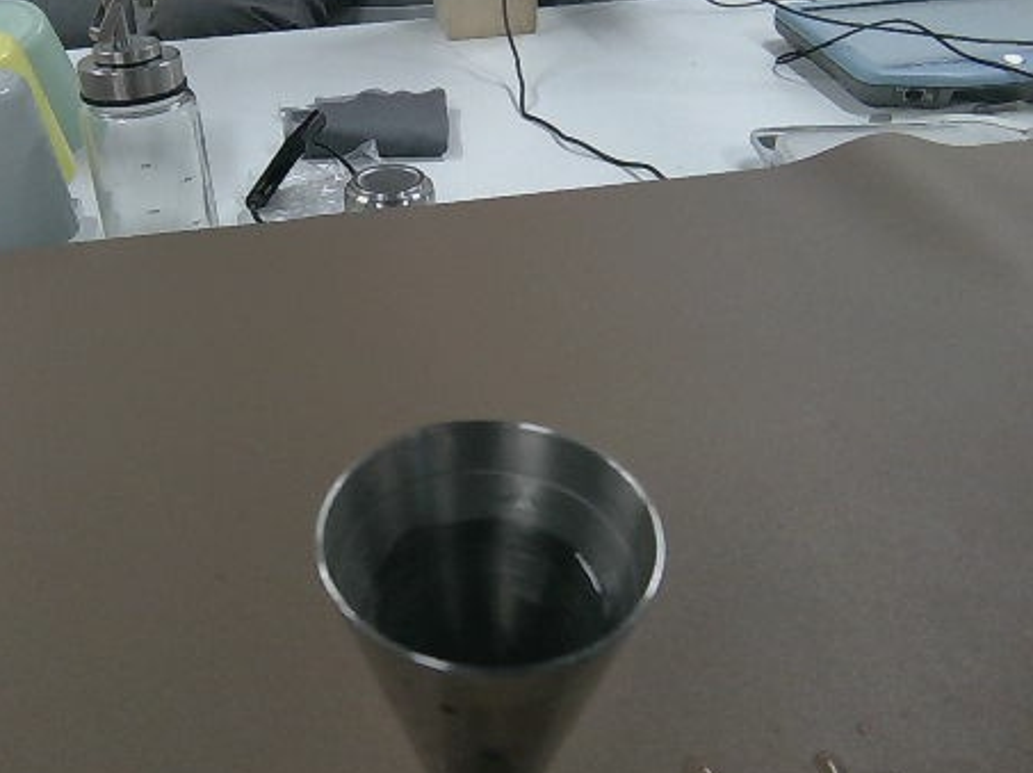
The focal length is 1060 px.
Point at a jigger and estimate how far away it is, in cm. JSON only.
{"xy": [489, 548], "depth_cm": 17.0}
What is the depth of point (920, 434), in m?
0.340
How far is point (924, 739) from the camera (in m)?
0.244
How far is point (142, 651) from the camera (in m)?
0.277
